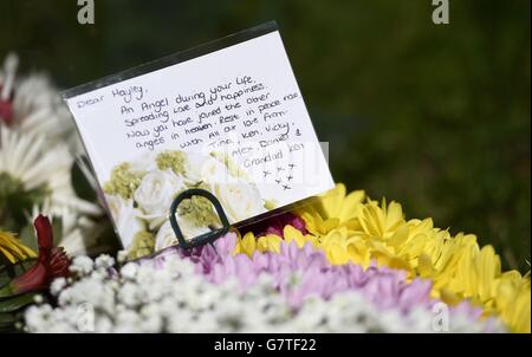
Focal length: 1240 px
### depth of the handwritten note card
It's about 56.9 cm away.

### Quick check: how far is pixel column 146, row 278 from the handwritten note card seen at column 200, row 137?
Best guess: 8.9 cm.

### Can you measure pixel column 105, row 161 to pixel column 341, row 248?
My estimate is 11.4 cm.

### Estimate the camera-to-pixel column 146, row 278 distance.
About 50.5 cm from the camera.

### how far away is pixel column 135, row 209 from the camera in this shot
55.5 cm or so.

